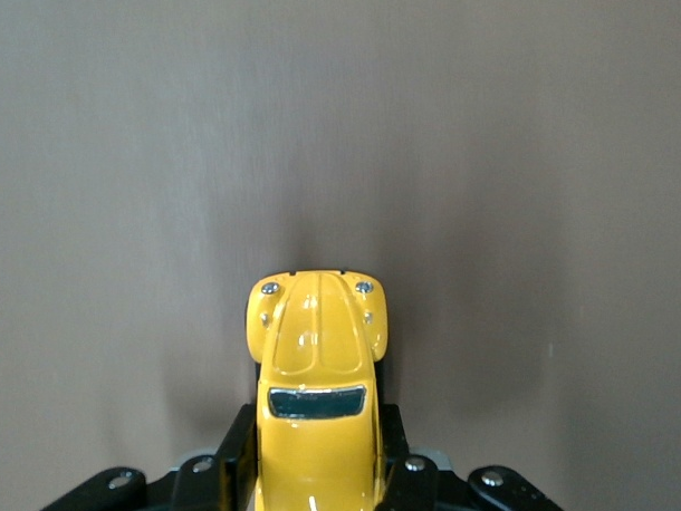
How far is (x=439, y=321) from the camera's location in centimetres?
16.0

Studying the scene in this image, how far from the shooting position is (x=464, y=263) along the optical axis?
159 mm

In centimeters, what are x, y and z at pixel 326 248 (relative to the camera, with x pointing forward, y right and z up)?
(15.6, -0.5, 0.3)

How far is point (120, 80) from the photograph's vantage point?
15.1 cm

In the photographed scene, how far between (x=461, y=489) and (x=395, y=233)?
8.4cm

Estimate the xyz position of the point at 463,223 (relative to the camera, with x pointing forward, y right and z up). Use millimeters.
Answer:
(159, 45, 12)

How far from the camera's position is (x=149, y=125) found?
152mm

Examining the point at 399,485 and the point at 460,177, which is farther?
the point at 460,177

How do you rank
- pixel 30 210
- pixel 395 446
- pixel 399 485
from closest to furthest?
pixel 399 485 < pixel 395 446 < pixel 30 210

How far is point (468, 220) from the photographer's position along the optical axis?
0.159 meters

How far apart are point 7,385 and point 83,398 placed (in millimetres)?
27

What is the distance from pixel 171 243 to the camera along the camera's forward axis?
15.4 cm

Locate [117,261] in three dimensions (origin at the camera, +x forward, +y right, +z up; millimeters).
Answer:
(154, -79, -2)

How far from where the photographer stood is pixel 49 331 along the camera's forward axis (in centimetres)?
15.4

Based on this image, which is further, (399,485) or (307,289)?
(307,289)

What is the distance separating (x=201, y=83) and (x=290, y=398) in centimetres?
11.1

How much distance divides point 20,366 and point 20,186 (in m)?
0.064

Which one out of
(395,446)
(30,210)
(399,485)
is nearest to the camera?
(399,485)

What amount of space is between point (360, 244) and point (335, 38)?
7.3 centimetres

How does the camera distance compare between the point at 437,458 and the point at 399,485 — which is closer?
the point at 399,485

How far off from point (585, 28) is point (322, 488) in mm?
182

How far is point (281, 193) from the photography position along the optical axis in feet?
0.507

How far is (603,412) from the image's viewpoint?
0.542 feet
